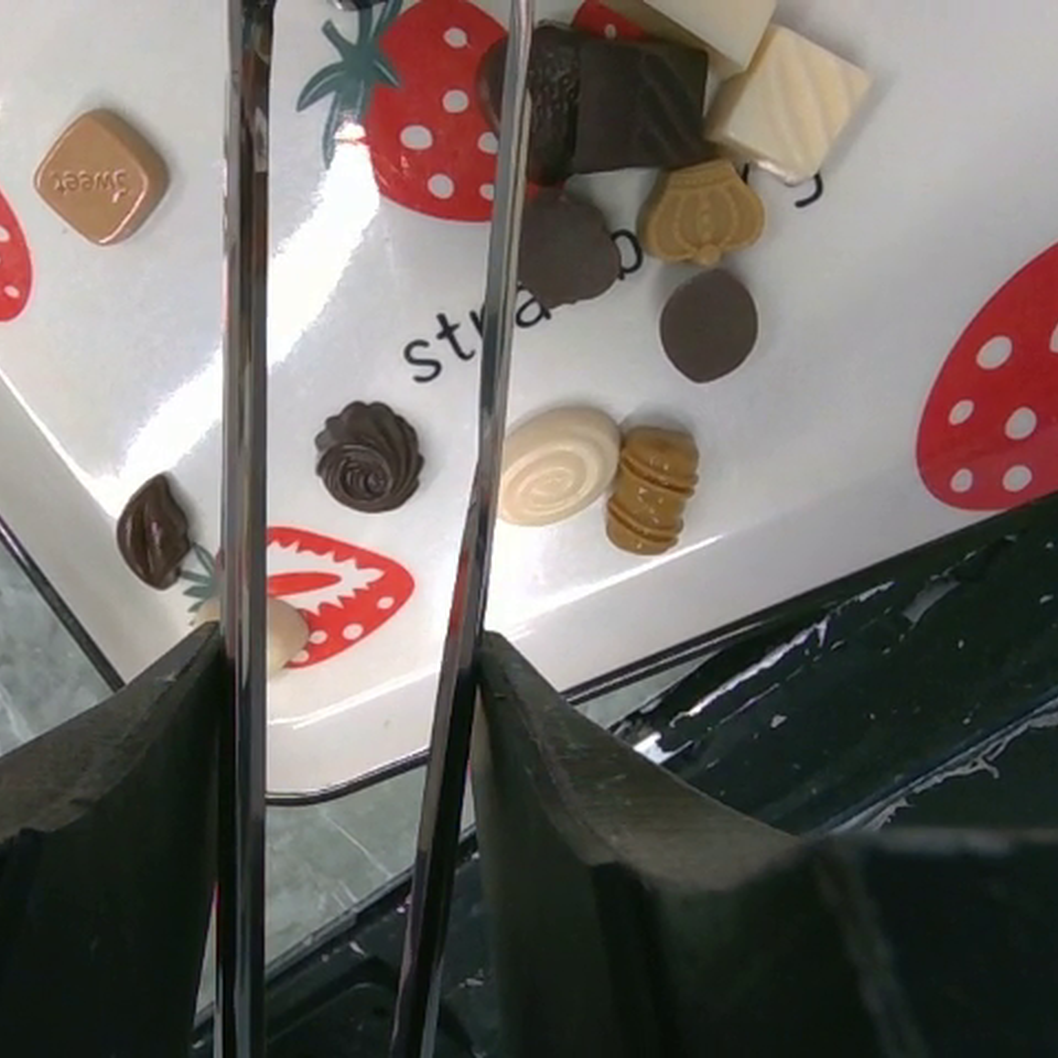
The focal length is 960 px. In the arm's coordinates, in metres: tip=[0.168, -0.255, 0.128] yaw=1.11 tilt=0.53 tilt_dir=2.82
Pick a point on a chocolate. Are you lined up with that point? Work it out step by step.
Chocolate: at (153, 523)
Where the gripper would land: (404, 457)
Error right in the picture ≈ -0.070 m
Error up in the picture ≈ -0.024 m
Picture right, in the arm's axes = (cos(yaw), sin(yaw)) = (cos(1.11), sin(1.11)) = (0.445, 0.896)
Picture up, in the arm's axes = (-sin(yaw), cos(yaw)) = (-0.896, 0.445)
Move = error right × picture right + error up × picture up = -0.070 × (0.445, 0.896) + (-0.024) × (-0.896, 0.445) = (-0.010, -0.073) m
Goal = tip + move = (0.168, -0.255) + (-0.010, -0.073) = (0.158, -0.328) m
Length of the move = √((-0.010)² + (-0.073)²) = 0.074 m
Lined up (within 0.02 m)? 0.074 ≥ 0.02, so no
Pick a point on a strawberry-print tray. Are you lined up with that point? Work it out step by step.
Strawberry-print tray: at (1048, 247)
Where the gripper would land: (404, 457)
Error right in the picture ≈ 0.150 m
Error up in the picture ≈ 0.055 m
Picture right, in the arm's axes = (cos(yaw), sin(yaw)) = (cos(1.11), sin(1.11)) = (0.445, 0.896)
Picture up, in the arm's axes = (-sin(yaw), cos(yaw)) = (-0.896, 0.445)
Move = error right × picture right + error up × picture up = 0.150 × (0.445, 0.896) + 0.055 × (-0.896, 0.445) = (0.017, 0.159) m
Goal = tip + move = (0.168, -0.255) + (0.017, 0.159) = (0.185, -0.096) m
Length of the move = √(0.017² + 0.159²) = 0.160 m
Lined up (within 0.02 m)? 0.160 ≥ 0.02, so no
